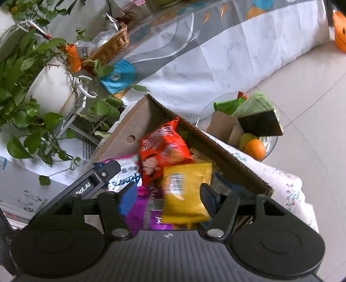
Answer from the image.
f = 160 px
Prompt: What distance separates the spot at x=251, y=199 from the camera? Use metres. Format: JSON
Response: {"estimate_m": 0.081}

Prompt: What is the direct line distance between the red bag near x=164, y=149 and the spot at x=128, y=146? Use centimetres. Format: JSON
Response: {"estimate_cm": 14.4}

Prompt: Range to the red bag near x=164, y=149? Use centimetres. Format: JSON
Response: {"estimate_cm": 24.7}

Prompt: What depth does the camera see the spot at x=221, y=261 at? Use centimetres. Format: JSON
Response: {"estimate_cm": 4.0}

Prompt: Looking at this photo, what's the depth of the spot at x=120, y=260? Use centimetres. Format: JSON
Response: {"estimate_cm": 4.1}

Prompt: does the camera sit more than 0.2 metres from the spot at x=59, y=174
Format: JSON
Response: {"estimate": true}

